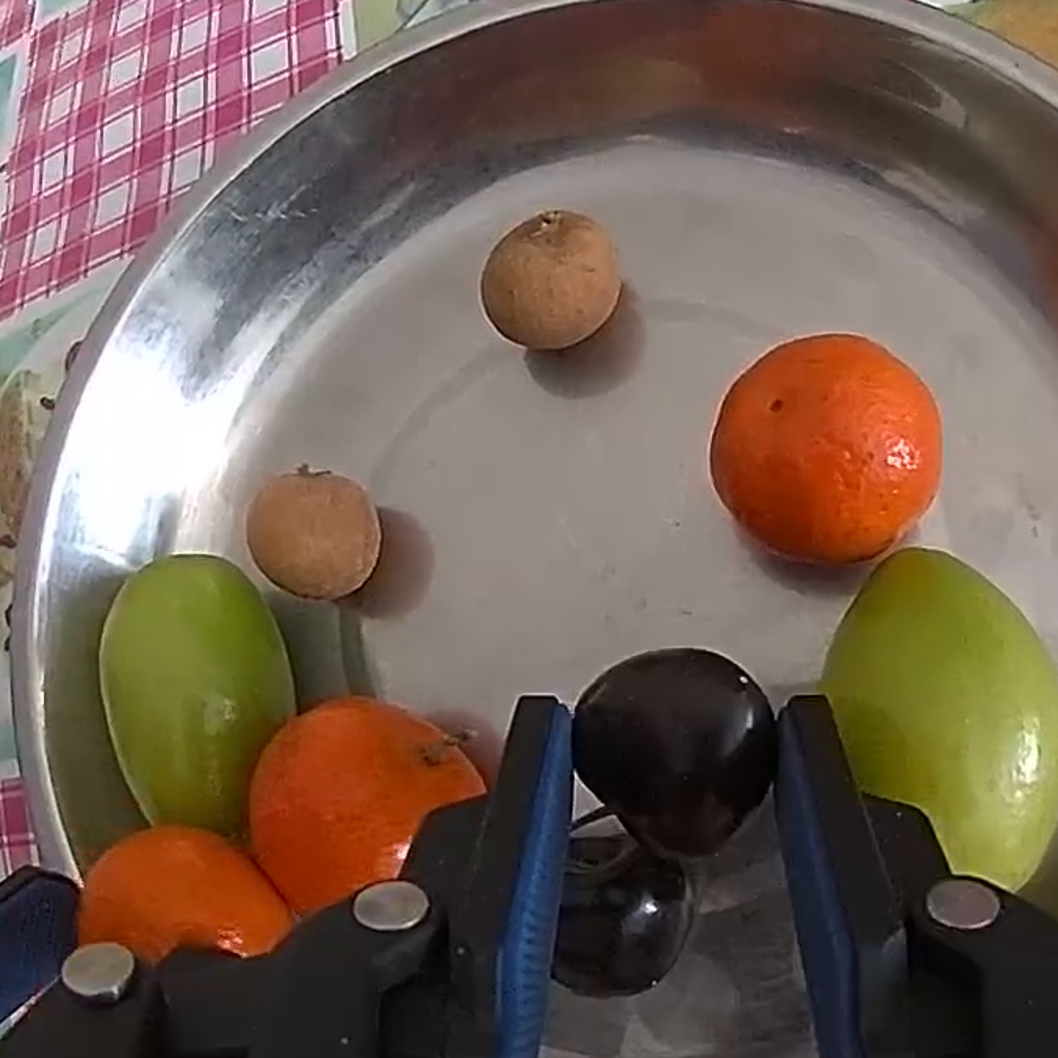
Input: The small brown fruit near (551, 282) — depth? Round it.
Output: 16 centimeters.
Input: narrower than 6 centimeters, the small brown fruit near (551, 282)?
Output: Yes.
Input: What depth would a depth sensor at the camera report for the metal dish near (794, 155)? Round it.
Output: 18 centimeters.
